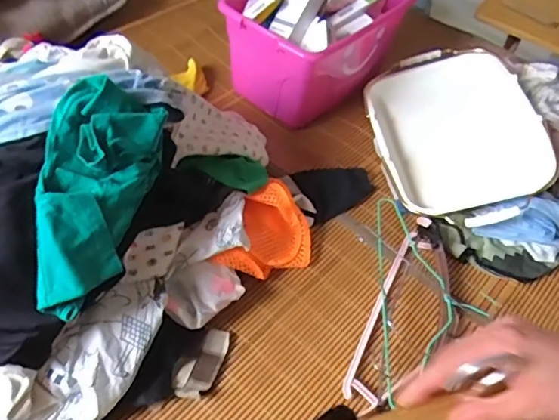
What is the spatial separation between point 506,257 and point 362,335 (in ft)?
1.05

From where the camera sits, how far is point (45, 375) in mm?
677

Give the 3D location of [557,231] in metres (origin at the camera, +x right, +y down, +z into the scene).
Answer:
(0.492, 0.038, 0.937)

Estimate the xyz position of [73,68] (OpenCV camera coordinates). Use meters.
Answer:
(-0.268, -0.184, 0.689)

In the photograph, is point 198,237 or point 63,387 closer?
point 63,387

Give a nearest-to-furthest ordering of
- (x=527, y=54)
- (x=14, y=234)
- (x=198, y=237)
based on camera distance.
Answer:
1. (x=14, y=234)
2. (x=198, y=237)
3. (x=527, y=54)

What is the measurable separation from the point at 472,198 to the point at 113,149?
0.82 metres

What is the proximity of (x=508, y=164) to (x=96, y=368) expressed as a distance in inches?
34.20

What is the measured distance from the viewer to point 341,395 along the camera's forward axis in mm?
776

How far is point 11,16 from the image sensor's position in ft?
3.33

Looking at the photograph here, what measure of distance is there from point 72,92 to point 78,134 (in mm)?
52

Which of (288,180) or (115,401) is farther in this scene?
(288,180)

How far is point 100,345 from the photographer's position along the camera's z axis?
688 millimetres

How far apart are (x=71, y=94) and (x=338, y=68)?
0.59 meters

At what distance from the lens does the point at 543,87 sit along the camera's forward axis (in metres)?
1.06

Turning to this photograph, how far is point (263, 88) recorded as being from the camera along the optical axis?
1.06 metres

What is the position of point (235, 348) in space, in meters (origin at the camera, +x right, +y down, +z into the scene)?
(-0.067, 0.209, 0.799)

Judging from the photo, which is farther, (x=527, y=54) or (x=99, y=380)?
(x=527, y=54)

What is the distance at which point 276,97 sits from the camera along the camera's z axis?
3.422ft

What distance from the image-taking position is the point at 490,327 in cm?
37.2

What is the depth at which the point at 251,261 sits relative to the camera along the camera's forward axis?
2.729 ft

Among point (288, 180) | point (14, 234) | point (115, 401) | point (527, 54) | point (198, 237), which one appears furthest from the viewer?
point (527, 54)

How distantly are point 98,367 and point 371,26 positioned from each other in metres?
0.77
